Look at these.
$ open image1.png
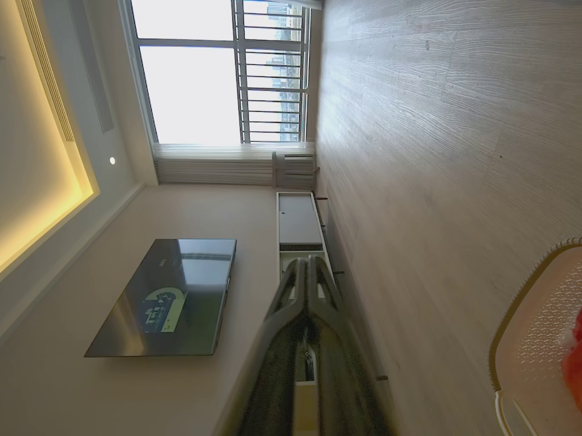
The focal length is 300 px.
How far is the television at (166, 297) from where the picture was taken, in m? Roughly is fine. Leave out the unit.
2.1
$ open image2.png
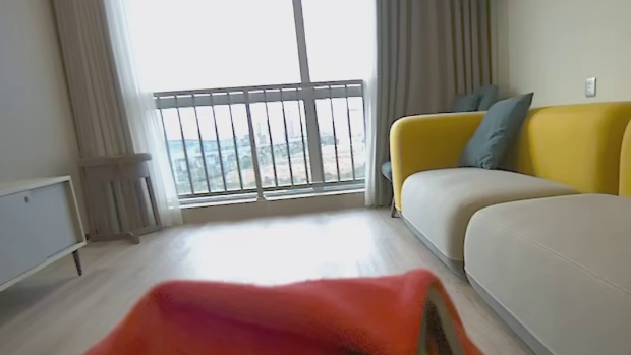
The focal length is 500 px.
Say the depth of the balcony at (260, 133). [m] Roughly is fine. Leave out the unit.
4.1
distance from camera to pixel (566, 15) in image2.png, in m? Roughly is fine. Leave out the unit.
2.7
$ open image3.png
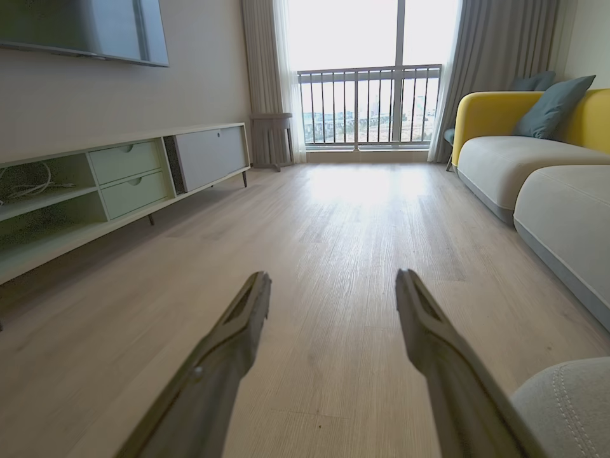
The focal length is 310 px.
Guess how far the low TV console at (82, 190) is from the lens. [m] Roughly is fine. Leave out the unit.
1.3
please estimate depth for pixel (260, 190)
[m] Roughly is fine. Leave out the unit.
2.6
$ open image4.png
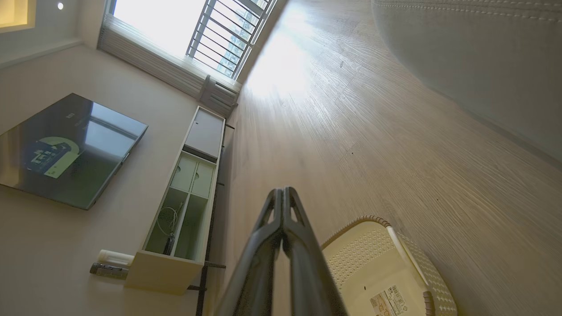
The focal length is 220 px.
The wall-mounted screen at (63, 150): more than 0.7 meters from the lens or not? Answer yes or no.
yes
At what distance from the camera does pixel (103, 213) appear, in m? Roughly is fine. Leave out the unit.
1.5
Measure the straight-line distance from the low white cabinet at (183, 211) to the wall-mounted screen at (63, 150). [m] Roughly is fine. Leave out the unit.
1.1
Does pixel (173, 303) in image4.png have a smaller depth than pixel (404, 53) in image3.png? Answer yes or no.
yes
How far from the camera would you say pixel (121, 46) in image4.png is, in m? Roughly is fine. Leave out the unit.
3.1
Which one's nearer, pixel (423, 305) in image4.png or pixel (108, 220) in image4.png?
pixel (423, 305) in image4.png
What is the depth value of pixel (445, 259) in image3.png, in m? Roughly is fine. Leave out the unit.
1.3
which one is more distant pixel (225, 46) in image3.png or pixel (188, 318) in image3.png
pixel (225, 46) in image3.png
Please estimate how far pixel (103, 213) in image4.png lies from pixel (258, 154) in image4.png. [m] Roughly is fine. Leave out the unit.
1.2
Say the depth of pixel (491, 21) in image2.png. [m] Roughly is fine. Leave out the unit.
3.8
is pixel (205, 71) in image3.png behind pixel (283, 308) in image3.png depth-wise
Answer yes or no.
yes
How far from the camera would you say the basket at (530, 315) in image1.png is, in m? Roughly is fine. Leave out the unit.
0.4
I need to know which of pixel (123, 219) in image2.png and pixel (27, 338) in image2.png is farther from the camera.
pixel (123, 219) in image2.png
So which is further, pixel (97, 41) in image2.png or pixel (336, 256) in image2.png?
pixel (97, 41) in image2.png
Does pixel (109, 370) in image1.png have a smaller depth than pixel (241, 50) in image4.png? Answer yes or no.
yes
